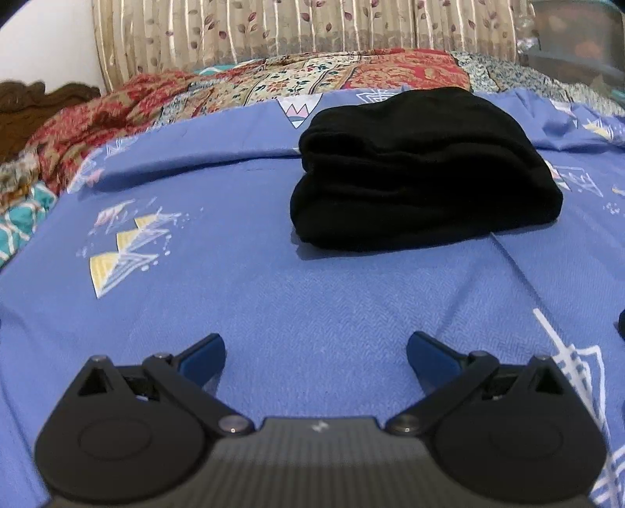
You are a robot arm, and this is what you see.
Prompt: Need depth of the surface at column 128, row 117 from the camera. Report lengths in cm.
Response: The surface at column 128, row 117 sits about 62.2 centimeters away.

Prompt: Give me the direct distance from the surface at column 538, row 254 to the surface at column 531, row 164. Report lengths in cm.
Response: I get 6.8 centimeters.

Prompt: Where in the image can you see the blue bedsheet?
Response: column 312, row 296

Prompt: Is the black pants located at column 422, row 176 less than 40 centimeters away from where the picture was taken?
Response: Yep

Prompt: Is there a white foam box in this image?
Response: Nope

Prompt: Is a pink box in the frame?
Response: Nope

